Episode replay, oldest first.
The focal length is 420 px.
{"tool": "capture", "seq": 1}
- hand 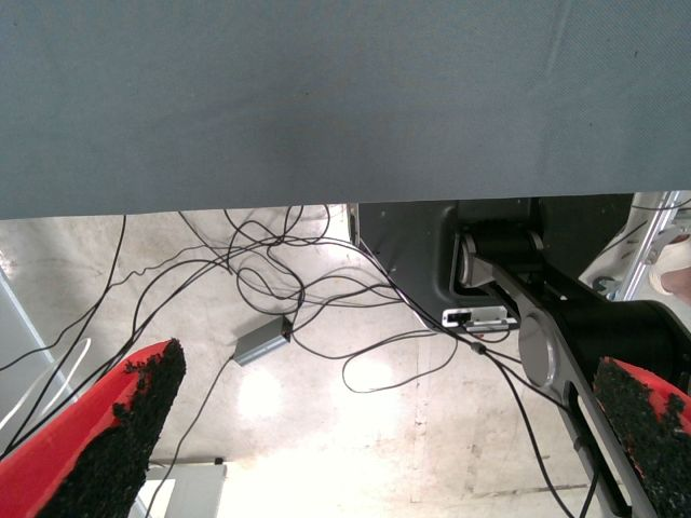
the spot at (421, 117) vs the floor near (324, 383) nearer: The spot at (421, 117)
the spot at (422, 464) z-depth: 207.5 cm
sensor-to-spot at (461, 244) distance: 92.4 cm
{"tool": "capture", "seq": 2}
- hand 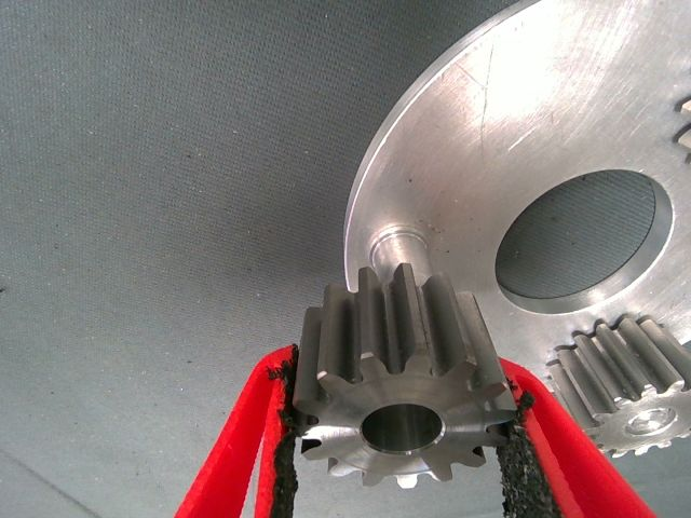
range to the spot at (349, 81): 9.7 cm
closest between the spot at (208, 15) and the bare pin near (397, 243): The spot at (208, 15)
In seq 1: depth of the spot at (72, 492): 6.0 cm
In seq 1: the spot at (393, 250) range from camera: 95.8 cm
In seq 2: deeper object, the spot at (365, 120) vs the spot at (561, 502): The spot at (365, 120)
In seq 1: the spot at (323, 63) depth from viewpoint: 20.9 cm
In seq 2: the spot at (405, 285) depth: 7.9 cm
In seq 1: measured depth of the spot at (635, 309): 56.1 cm
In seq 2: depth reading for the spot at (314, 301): 13.6 cm
